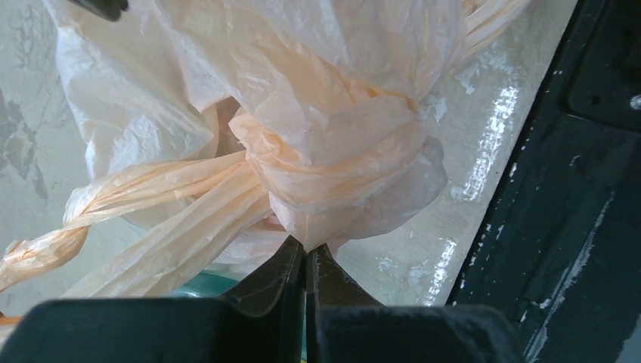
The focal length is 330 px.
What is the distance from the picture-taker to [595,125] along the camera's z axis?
0.206m

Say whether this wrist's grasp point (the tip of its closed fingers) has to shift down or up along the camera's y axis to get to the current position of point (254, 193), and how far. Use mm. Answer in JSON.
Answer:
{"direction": "up", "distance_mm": 20}

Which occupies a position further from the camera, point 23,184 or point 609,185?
point 23,184

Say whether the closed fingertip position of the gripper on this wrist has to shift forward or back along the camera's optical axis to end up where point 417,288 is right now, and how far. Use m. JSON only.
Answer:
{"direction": "forward", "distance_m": 0.100}

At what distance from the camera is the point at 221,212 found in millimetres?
129

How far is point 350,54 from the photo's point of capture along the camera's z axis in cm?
12.0

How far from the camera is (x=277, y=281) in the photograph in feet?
0.284

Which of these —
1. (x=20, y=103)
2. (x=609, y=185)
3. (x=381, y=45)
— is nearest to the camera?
(x=381, y=45)

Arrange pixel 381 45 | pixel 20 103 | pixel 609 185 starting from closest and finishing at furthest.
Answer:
pixel 381 45, pixel 609 185, pixel 20 103

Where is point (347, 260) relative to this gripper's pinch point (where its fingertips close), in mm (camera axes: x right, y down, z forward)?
(25, 36, 107)

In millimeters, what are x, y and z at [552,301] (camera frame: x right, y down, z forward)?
(158, 82, 224)

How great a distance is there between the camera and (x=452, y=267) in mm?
241

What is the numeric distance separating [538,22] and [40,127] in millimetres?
408

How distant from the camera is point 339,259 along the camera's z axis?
257mm

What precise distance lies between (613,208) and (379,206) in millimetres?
182

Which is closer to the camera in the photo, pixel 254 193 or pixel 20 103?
pixel 254 193

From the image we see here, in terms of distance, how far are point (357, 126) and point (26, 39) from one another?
0.330m

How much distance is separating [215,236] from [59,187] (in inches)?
10.45

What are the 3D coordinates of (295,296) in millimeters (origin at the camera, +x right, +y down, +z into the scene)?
(-8, 32, 92)

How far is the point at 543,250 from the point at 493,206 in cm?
4.5

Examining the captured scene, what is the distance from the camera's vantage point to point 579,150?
0.210 meters

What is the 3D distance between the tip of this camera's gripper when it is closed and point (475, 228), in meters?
0.145

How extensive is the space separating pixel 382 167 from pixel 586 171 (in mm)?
172

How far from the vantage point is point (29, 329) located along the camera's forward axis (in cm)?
3.1

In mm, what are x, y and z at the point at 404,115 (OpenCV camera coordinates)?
(31, -27, 127)

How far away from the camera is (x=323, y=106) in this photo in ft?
0.402
